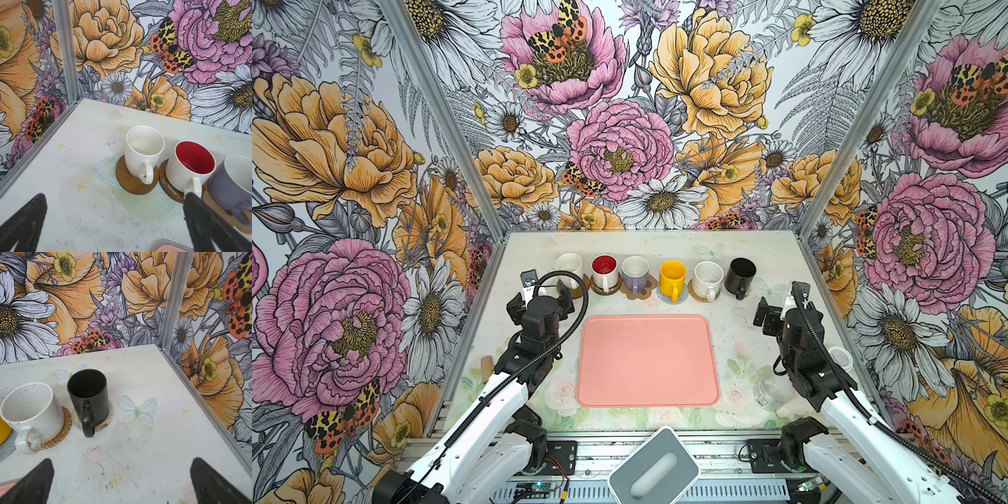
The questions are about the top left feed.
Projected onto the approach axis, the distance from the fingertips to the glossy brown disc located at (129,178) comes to 18.8 cm.
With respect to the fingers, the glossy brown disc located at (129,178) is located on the right.
